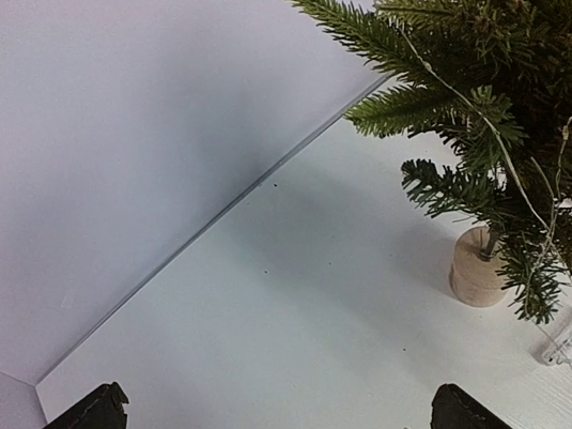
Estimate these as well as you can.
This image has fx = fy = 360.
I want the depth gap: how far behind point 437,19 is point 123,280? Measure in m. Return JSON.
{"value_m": 0.342}

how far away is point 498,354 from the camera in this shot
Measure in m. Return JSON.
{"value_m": 0.312}

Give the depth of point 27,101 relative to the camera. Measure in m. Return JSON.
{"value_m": 0.289}

